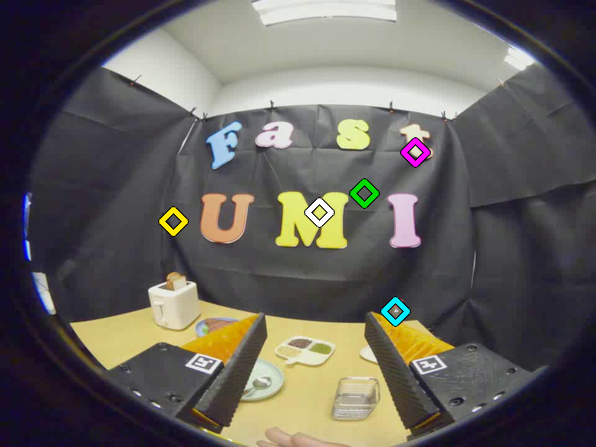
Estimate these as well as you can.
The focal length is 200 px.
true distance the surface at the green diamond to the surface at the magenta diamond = 41.4 centimeters
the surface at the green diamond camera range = 94.0 centimeters
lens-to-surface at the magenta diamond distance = 88.7 centimeters
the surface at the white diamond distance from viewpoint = 97.3 centimeters
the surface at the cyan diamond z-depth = 44.1 centimeters
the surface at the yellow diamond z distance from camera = 104.0 centimeters
